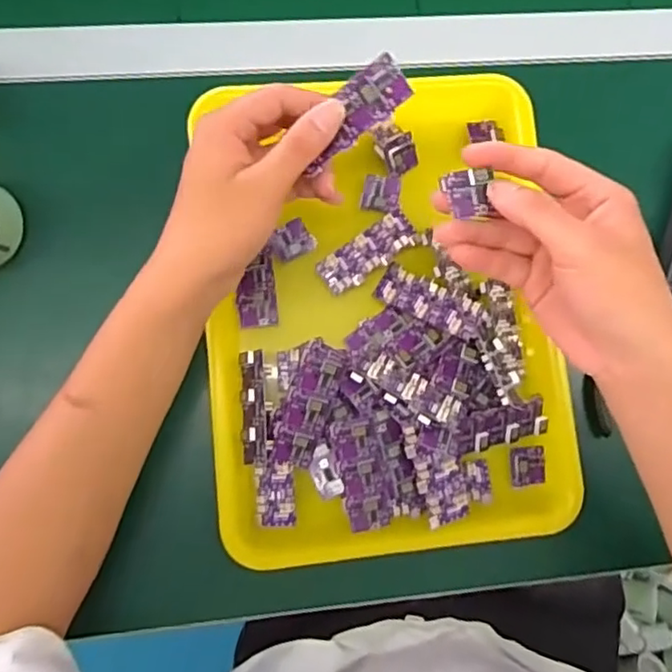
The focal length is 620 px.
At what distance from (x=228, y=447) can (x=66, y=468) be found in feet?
0.348

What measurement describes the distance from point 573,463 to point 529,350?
88 mm

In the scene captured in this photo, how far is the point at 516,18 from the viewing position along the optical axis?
50.4cm

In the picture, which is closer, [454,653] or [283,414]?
[283,414]

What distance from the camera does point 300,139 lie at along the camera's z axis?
34.0cm

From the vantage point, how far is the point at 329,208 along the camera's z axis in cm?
46.8

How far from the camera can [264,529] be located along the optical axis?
0.426 m

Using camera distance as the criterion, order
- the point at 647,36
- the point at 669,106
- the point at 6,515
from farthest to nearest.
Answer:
the point at 669,106, the point at 647,36, the point at 6,515

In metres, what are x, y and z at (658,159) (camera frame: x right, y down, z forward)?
(0.261, -0.143, 0.505)

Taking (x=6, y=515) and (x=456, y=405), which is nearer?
(x=6, y=515)

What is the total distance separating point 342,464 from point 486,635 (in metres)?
0.243

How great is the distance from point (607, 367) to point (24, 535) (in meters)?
0.335

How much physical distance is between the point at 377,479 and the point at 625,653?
0.825 m

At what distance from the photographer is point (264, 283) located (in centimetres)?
44.9

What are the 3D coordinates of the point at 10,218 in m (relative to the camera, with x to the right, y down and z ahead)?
(-0.219, -0.079, 0.420)

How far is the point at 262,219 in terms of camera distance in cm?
35.2

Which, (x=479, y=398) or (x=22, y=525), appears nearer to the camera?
(x=22, y=525)

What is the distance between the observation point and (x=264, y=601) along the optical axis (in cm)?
50.1

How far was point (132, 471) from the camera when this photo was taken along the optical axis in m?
0.388

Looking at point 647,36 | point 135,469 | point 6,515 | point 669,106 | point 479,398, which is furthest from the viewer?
point 669,106

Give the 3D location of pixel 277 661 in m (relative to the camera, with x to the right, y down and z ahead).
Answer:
(-0.049, 0.272, 0.520)

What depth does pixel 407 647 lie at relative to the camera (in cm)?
53.2

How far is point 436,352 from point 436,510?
0.353 ft
